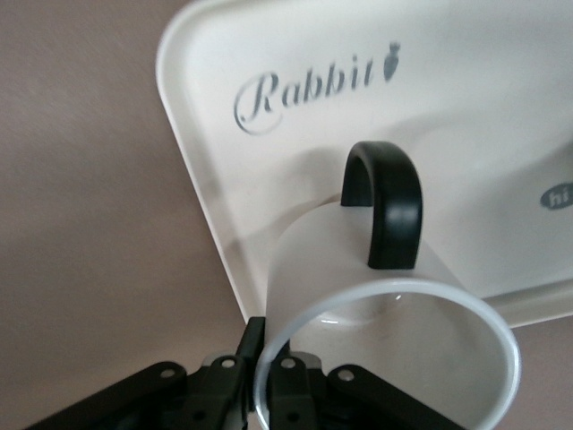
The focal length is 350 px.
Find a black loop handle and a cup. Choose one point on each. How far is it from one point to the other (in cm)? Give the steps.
Black loop handle: at (380, 176), depth ~ 11.1 cm
Cup: at (395, 315), depth ~ 19.1 cm
Difference across the image ~ 7.3 cm
Depth difference = 19.1 - 11.1 = 8.0 cm
Distance = sqrt(difference across the image**2 + depth difference**2) = sqrt(7.3**2 + 8.0**2) = 10.8 cm
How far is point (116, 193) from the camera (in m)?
0.192
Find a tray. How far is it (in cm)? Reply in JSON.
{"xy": [271, 85], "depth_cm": 16.9}
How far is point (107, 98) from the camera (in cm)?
17.2
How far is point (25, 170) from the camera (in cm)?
18.5
